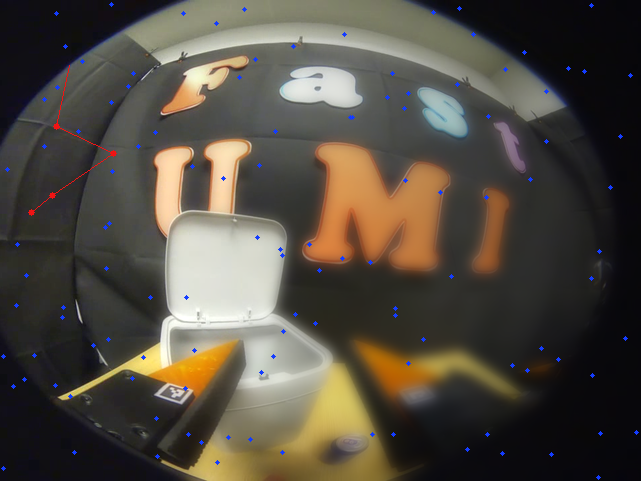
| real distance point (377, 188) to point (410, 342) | 531 millimetres |
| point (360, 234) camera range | 498 millimetres |
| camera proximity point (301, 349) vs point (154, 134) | Point (301, 349) |
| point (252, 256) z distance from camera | 354 millimetres |
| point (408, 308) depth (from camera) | 541 millimetres |
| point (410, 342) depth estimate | 564 millimetres |
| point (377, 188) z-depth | 492 millimetres |
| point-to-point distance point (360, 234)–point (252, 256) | 259 millimetres |
